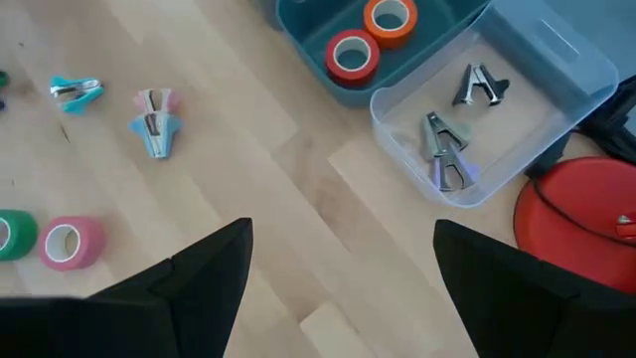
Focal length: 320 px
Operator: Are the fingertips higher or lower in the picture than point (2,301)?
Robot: higher
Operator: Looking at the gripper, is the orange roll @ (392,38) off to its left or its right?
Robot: right
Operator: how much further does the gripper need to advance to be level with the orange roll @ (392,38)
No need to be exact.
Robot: around 30 cm
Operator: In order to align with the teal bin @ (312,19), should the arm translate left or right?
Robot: left
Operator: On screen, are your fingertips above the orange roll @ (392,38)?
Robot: no
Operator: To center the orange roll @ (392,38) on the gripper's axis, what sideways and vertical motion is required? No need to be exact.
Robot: right by 8 cm, then up by 8 cm
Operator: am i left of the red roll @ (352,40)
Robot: yes
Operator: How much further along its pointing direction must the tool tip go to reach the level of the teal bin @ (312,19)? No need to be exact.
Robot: around 33 cm
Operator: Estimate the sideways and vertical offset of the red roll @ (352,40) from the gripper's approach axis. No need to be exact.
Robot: right by 3 cm, then up by 7 cm
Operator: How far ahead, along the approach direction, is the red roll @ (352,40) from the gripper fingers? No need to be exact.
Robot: around 31 cm
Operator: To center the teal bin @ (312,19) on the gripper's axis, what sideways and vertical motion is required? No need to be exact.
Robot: left by 2 cm, then up by 10 cm
